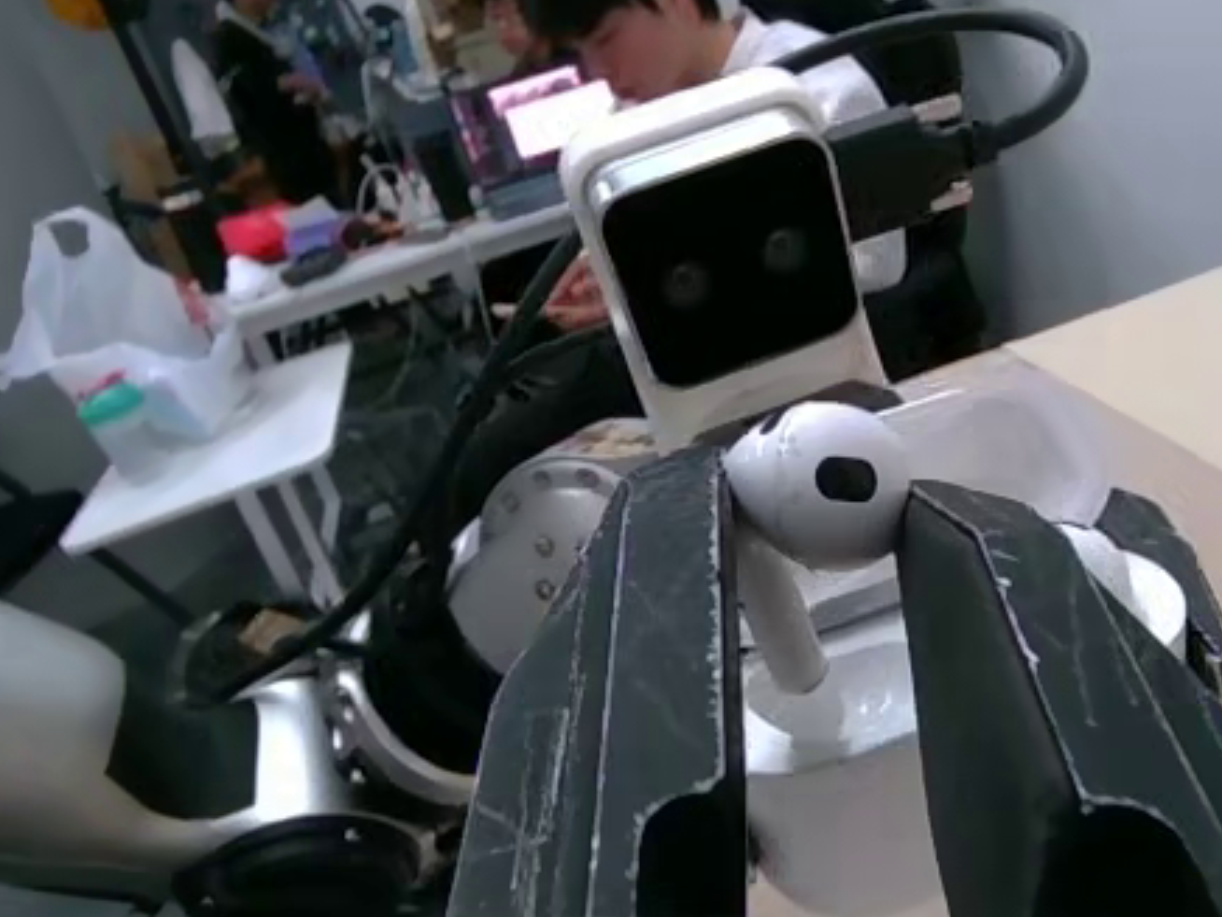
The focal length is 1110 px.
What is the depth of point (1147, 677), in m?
0.07
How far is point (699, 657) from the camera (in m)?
0.07
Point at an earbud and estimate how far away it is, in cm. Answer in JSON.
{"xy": [819, 475], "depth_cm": 9.5}
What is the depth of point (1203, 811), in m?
0.06
